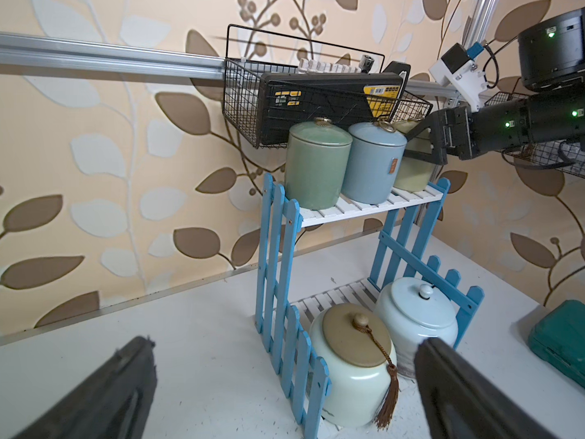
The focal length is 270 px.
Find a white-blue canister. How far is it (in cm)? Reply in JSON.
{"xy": [380, 142], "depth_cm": 34.8}
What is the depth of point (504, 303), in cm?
65.3
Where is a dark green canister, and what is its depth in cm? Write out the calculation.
Location: (319, 142)
Opposite edges: (286, 160), (345, 167)
Apparent size = √((345 - 286)² + (167 - 160)²) = 59 px
Real size ≈ 7.3 cm
Depth = focal length × real size / apparent size = 270 × 7.3 / 59 = 33.4 cm
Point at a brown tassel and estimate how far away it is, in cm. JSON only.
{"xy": [382, 419], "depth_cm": 37.5}
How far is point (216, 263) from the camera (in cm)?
63.6
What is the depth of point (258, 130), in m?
0.371
